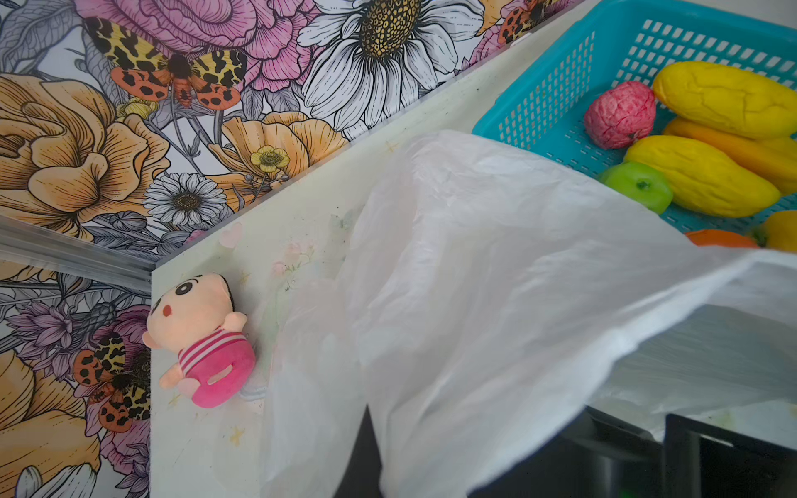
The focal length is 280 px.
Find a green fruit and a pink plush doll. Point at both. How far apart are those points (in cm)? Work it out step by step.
Green fruit: at (632, 179), depth ≈ 29.2 cm
Pink plush doll: at (195, 325), depth ≈ 38.3 cm
Difference in the image plane ≈ 54.7 cm
Depth difference = 38.3 - 29.2 = 9.1 cm
Total distance = sqrt(difference in the image plane^2 + depth difference^2) = sqrt(54.7^2 + 9.1^2) = 55.5 cm
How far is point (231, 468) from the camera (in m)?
0.37
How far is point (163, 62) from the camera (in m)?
0.34
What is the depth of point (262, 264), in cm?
48.2
